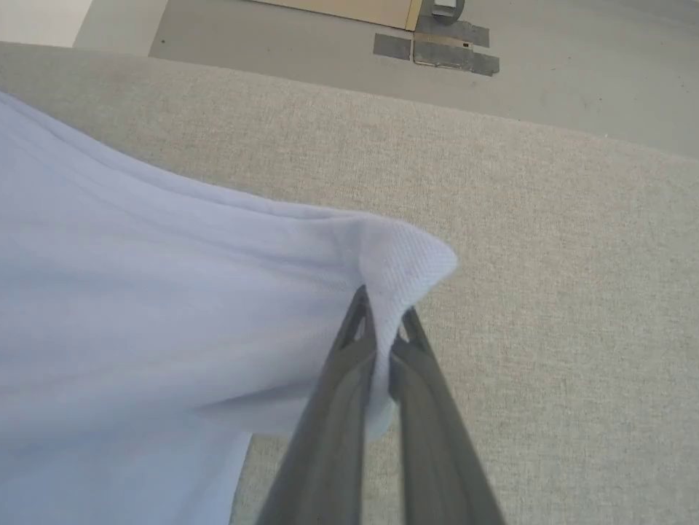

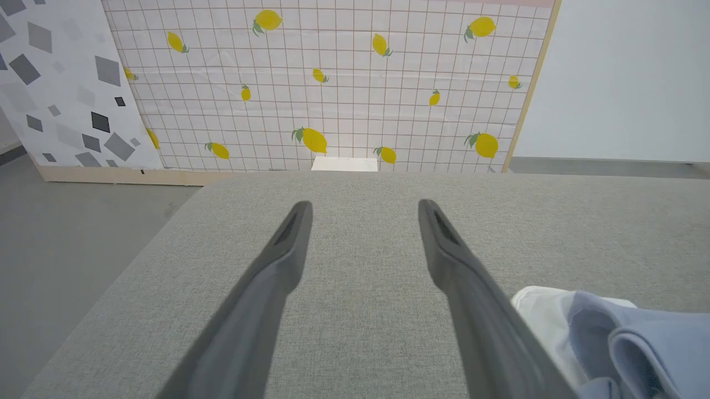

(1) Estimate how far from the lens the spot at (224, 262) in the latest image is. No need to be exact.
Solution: 0.28 metres.
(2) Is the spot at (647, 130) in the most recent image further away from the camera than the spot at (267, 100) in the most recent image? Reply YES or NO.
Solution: YES.
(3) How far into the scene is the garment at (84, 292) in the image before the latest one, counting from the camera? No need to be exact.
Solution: 0.18 metres.
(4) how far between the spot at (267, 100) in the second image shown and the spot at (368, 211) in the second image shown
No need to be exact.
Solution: 0.64 metres.
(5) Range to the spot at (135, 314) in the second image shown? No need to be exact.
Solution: 0.23 metres.
